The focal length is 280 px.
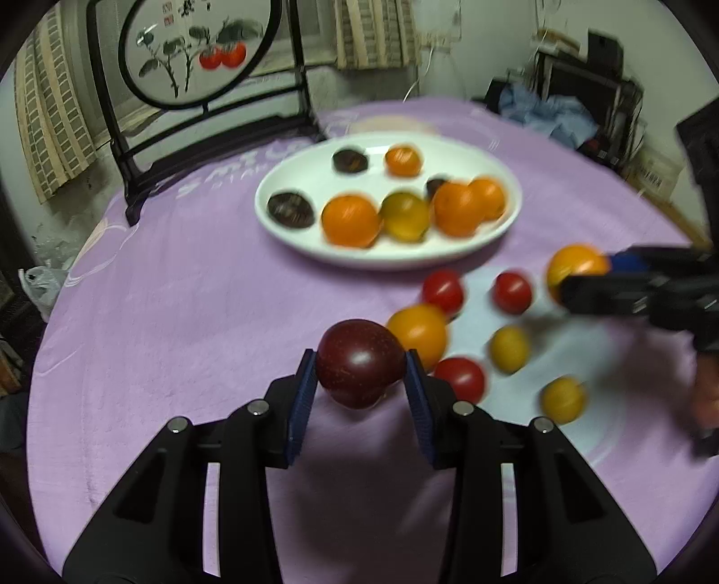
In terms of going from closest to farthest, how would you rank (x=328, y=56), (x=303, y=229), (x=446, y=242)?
1. (x=446, y=242)
2. (x=303, y=229)
3. (x=328, y=56)

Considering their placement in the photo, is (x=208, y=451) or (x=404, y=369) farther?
(x=404, y=369)

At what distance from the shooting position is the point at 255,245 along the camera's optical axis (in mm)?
238

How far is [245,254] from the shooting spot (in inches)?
9.05

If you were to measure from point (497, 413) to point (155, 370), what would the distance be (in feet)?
0.74

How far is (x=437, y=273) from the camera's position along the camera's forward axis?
0.552 feet

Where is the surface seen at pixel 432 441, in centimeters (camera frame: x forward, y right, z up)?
(6.8, 2.1, -4.4)

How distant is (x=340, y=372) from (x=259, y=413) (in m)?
0.04

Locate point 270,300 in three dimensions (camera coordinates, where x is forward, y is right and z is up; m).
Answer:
(0.193, -0.064, -0.011)

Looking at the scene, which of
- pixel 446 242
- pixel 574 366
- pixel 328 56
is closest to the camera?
pixel 574 366

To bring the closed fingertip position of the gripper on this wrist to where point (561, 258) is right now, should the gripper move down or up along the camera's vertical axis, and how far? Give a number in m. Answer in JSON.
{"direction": "up", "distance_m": 0.047}

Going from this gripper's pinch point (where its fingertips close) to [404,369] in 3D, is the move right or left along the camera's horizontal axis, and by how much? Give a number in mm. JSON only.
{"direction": "right", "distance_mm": 19}

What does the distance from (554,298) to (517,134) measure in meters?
0.48

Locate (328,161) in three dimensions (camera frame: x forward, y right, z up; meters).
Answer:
(0.317, -0.039, 0.154)

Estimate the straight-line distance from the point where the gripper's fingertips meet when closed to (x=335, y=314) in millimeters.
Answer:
55

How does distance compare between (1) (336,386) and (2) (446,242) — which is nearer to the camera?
(1) (336,386)

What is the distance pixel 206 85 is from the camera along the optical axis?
301 mm

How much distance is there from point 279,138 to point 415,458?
19.72 inches

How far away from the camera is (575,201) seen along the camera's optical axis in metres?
0.26

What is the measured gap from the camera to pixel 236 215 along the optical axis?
277 mm

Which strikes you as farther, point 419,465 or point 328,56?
point 328,56

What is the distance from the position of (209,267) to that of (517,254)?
0.886 feet

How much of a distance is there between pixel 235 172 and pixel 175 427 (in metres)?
0.38

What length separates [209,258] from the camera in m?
0.23

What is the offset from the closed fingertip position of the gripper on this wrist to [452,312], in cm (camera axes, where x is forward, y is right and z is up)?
(3.2, 5.7, 1.8)

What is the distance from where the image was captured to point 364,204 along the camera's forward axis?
19.5cm

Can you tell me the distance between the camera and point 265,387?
14.8 cm
